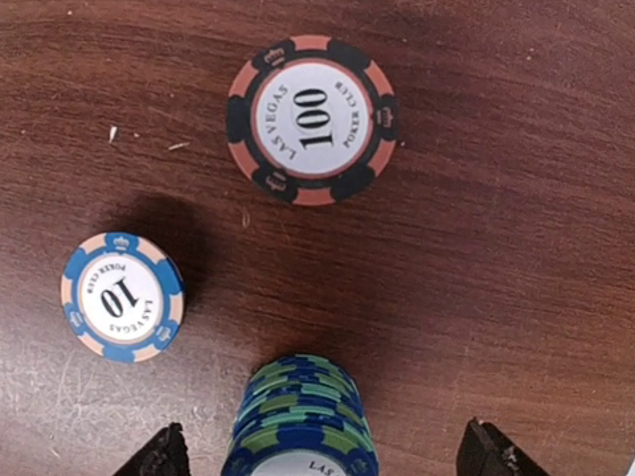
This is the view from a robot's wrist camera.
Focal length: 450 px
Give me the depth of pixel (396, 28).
About 136 mm.
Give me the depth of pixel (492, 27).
About 138 mm.
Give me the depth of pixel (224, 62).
About 134 mm.
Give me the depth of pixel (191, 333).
About 142 mm.
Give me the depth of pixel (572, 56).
About 141 mm.
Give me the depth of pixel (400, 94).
About 139 mm.
